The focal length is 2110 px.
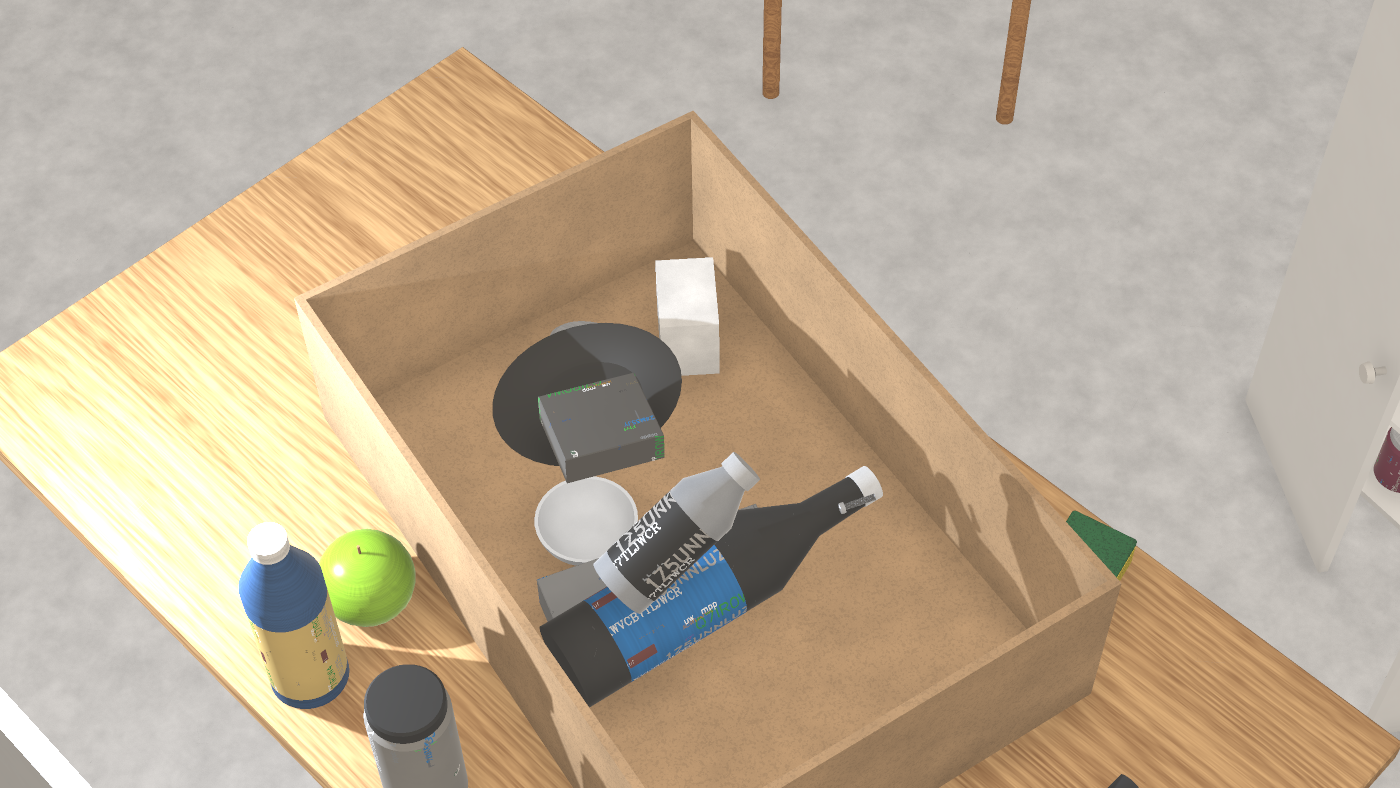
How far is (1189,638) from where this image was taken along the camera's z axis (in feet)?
5.794

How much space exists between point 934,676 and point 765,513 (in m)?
0.196

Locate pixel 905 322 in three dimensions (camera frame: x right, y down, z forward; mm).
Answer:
(306, -107, 3148)

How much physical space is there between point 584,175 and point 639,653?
0.450 metres

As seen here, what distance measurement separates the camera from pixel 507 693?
68.56 inches

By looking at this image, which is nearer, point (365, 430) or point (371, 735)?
point (371, 735)

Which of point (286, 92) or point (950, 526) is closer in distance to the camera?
point (950, 526)

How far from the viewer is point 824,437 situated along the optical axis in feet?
6.207

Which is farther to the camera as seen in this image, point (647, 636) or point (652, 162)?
point (652, 162)

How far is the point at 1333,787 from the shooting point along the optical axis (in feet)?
5.519

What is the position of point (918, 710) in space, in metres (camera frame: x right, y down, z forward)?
(0.160, 0.232, 1.546)

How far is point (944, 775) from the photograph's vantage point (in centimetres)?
167.3

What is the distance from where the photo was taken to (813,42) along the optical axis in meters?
3.513

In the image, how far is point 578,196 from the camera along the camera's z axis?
188.8cm

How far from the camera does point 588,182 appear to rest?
1.882 m

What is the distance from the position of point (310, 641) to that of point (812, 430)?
1.634 ft

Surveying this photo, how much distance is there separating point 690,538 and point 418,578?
304 millimetres
